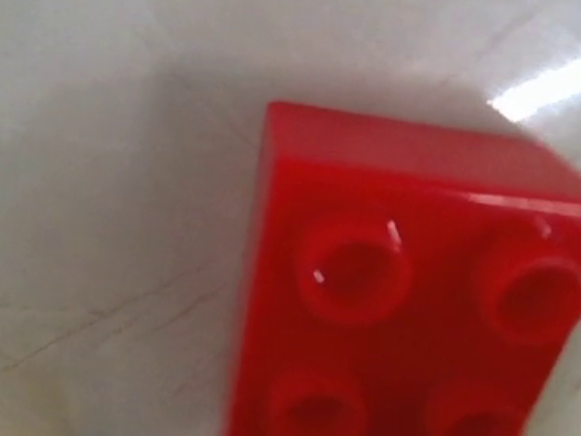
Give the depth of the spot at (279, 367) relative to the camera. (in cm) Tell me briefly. Around 5.9 centimetres.
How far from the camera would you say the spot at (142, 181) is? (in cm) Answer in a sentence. The depth is 7.0 centimetres.
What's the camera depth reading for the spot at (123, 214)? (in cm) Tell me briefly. 7.2 centimetres or so.
